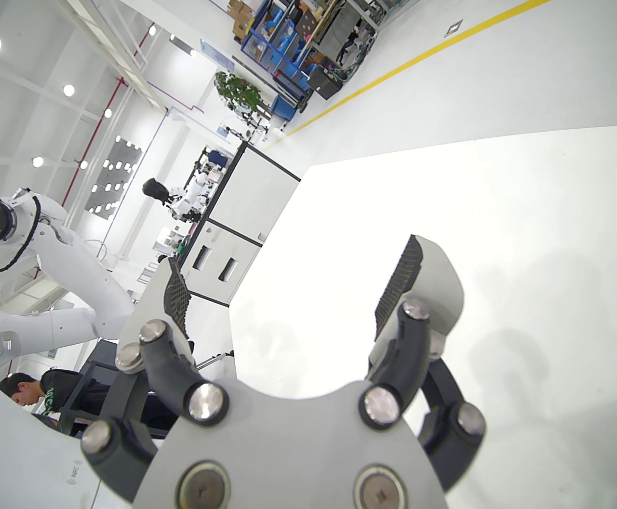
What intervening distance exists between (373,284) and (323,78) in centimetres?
331.5

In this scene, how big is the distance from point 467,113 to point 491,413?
1.483m

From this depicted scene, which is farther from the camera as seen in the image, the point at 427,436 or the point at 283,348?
the point at 283,348

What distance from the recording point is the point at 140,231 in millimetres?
5267

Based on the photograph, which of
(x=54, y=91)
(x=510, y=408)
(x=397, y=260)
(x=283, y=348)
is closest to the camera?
(x=510, y=408)

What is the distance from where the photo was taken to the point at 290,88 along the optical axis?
3.745 meters

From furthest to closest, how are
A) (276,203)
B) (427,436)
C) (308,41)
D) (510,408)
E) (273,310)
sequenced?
(308,41) → (276,203) → (273,310) → (510,408) → (427,436)

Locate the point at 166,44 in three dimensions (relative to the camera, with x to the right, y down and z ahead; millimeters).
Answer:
(-2807, -4352, 4658)

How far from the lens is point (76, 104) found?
410.5 cm

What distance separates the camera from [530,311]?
0.567 feet

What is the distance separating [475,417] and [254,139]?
5.583m

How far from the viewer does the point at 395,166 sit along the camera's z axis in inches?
16.15

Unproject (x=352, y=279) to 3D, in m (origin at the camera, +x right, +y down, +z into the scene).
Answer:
(0.087, 0.053, 0.376)

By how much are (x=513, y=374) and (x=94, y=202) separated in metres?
6.931

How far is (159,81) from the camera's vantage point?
4.878 m

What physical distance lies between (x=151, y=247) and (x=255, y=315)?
19.095ft

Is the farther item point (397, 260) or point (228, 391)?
point (397, 260)

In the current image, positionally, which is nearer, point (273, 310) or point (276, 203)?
point (273, 310)

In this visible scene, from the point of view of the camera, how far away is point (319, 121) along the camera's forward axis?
3.126 m

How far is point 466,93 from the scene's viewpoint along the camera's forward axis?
119.9cm

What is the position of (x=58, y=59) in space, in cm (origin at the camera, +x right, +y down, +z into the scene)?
(-383.2, -302.8, 326.5)

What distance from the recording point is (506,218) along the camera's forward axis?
0.218 metres

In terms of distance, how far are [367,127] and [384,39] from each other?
63.51 inches
